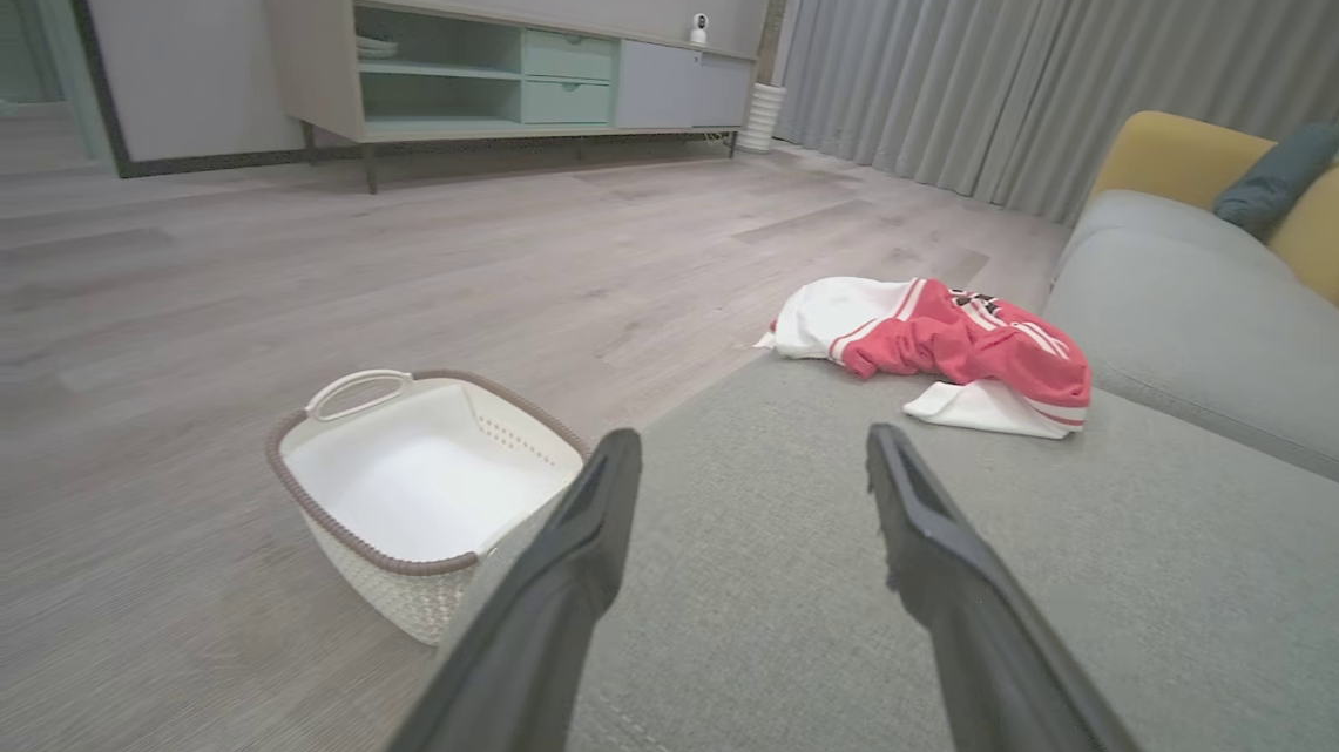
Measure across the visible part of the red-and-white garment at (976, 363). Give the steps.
Physical span ≈ 24.2 cm
Opposite edges: (783, 308), (1089, 396)
Apparent span = √((1089 - 783)² + (396 - 308)²) = 318 px
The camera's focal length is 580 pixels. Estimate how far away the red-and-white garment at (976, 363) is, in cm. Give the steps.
Depth = focal length × physical span / apparent span = 580 × 24.2 / 318 = 44.1 cm
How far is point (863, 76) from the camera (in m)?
3.701
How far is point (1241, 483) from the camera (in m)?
0.385
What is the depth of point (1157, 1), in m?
2.870
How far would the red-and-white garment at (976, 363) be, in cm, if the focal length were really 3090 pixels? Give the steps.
Depth = focal length × physical span / apparent span = 3090 × 24.2 / 318 = 235.2 cm
